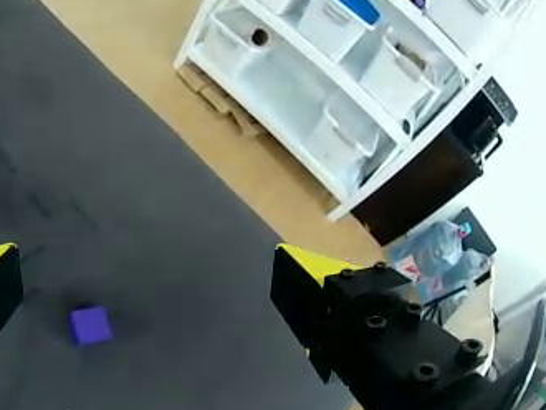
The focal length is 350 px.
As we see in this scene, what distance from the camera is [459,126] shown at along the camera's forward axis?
1.386 meters

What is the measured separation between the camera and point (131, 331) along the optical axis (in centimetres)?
30.7

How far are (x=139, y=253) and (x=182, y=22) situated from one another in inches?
76.41

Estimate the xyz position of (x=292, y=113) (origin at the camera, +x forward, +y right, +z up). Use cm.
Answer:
(166.4, 10.1, 43.5)

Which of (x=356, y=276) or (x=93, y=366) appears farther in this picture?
(x=93, y=366)

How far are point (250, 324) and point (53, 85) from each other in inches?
15.58

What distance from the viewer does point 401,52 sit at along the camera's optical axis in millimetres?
1307

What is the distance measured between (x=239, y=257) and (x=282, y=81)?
1.517 metres

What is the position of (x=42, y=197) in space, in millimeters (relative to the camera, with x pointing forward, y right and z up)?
(308, -236, -1)

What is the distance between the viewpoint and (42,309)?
0.860 ft

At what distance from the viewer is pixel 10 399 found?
0.207 metres

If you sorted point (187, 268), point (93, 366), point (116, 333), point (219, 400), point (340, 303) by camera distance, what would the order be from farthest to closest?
point (187, 268) → point (219, 400) → point (116, 333) → point (93, 366) → point (340, 303)

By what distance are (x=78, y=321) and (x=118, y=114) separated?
0.281 meters

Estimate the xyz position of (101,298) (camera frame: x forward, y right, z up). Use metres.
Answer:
(0.304, -0.157, -0.098)

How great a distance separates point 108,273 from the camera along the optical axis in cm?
31.9

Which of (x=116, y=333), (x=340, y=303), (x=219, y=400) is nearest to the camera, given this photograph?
(x=340, y=303)

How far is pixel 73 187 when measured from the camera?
33.5 cm

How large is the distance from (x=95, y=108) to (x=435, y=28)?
46.18 inches

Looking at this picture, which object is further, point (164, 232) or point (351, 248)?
point (351, 248)

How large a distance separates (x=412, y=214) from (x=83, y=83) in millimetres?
1588

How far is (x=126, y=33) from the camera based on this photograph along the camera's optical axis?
5.046 feet

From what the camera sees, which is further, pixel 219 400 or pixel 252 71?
pixel 252 71

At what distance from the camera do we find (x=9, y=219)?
0.275 metres
